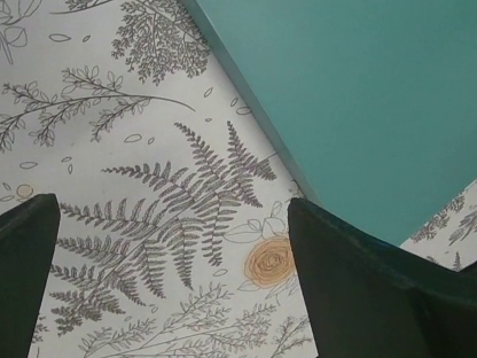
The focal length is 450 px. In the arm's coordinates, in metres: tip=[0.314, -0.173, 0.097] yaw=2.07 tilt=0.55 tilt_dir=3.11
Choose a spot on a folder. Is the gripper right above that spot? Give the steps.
Folder: pixel (368, 22)
Going straight down, the gripper lands at: (125, 126)
Gap right in the picture ≈ 0.122 m
Gap up in the picture ≈ 0.046 m
Picture right, in the arm's axes = (cos(yaw), sin(yaw)) = (cos(2.07), sin(2.07)) = (-0.479, 0.878)
Picture up, in the arm's axes = (-sin(yaw), cos(yaw)) = (-0.878, -0.479)
Move = gap right * picture right + gap up * picture up = 0.122 * (-0.479, 0.878) + 0.046 * (-0.878, -0.479) = (-0.099, 0.085) m
Goal = tip + move = (0.314, -0.173) + (-0.099, 0.085) = (0.215, -0.088) m
Length of the move = sqrt((-0.099)^2 + 0.085^2) = 0.130 m
Lined up (within 0.02 m)? 0.130 >= 0.02, so no
